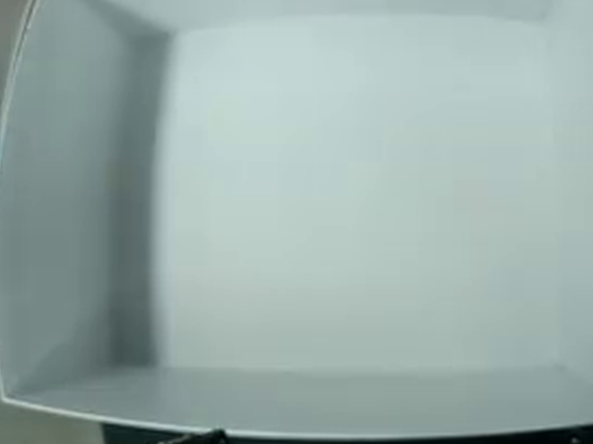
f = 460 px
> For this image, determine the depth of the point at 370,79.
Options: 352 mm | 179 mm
352 mm
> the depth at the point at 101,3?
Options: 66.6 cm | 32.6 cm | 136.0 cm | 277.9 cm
32.6 cm
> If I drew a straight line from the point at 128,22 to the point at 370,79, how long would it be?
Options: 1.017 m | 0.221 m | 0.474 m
0.221 m
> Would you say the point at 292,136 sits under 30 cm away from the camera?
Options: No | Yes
No
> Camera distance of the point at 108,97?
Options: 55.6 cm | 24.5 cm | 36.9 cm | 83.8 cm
36.9 cm
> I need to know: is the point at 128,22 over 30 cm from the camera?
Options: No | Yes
Yes
